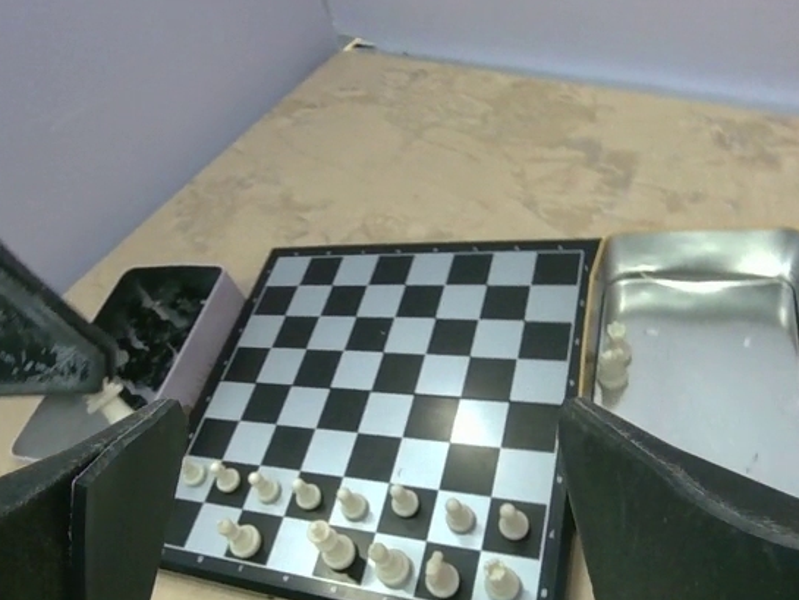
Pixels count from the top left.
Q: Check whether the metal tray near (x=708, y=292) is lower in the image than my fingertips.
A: no
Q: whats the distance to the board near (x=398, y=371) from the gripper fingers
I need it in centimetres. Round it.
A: 29
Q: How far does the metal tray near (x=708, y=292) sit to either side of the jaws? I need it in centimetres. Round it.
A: 22 to the right
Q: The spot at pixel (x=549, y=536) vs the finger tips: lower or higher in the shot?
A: lower
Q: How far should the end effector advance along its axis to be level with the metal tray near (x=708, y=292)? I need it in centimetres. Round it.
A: 20
